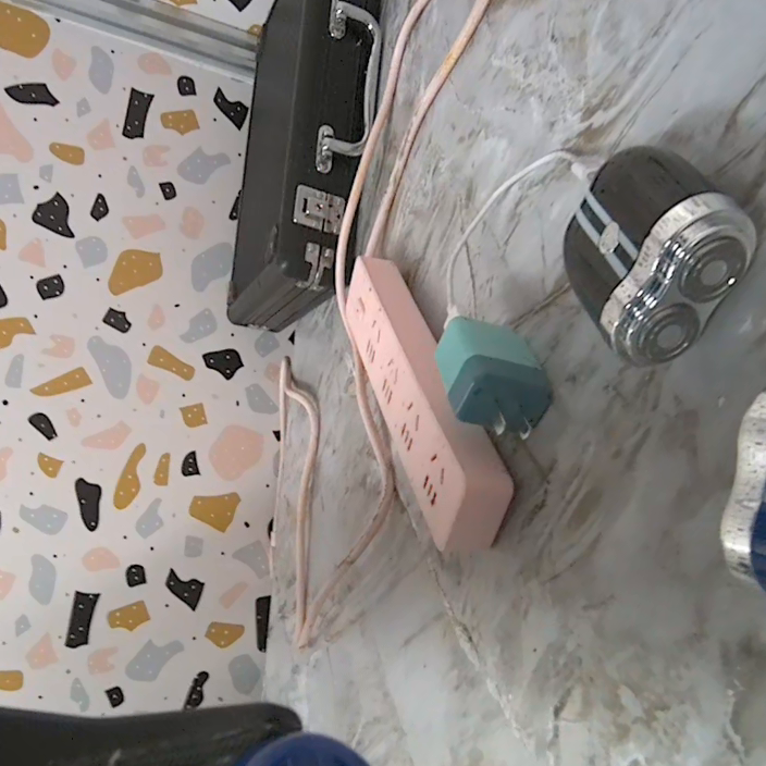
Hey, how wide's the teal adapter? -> Probably around 5.6 cm.
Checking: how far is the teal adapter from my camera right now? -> 31.7 cm or so.
